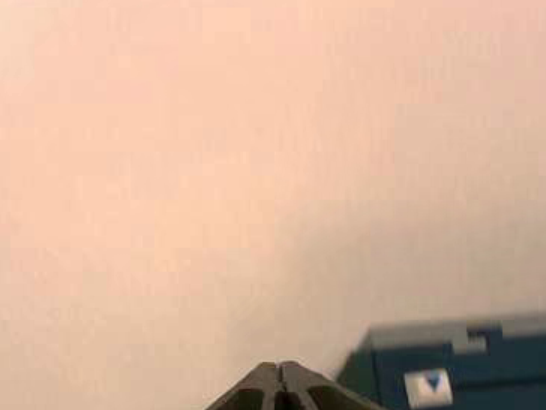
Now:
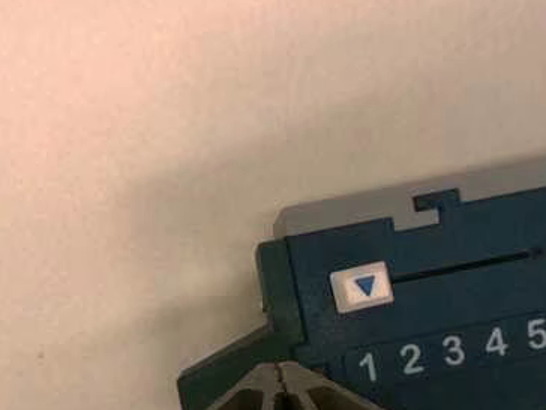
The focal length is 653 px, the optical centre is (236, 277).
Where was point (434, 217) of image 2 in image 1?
[482, 347]
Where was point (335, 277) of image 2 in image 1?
[408, 376]
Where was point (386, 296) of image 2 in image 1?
[447, 396]
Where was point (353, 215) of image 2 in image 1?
[422, 337]
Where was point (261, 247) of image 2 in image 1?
[351, 354]
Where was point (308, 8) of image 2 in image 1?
[381, 206]
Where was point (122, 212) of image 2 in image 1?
[226, 339]
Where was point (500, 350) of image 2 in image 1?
out of view
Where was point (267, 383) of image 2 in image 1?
on the gripper
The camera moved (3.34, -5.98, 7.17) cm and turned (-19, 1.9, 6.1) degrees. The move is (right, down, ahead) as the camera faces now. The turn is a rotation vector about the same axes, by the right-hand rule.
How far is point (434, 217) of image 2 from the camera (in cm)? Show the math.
Same point in image 1: (482, 347)
Lens distortion: small
Corrected for the turn = (482, 347) rotated by (19, -1.9, -6.1) degrees = (458, 102)
Parallax in y = 102 - 217 = -115 px
Pixels from centre = 102 - 277 = -175 px
Depth = (focal length × move down - pixels from centre × move ahead) / parallax = (653 × (-5.98) - (-175) × 7.17) / (-115) = (-3904.94 - (-1254.75)) / (-115) = -2650.19 / (-115) = 23.0 cm
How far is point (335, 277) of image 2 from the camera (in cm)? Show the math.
Same point in image 1: (408, 376)
Lens distortion: small
Corrected for the turn = (408, 376) rotated by (19, -1.9, -6.1) degrees = (384, 140)
Parallax in y = 140 - 277 = -137 px
Pixels from centre = 140 - 277 = -137 px
Depth = (focal length × move down - pixels from centre × move ahead) / parallax = (653 × (-5.98) - (-137) × 7.17) / (-137) = (-3904.94 - (-982.29)) / (-137) = -2922.65 / (-137) = 21.3 cm
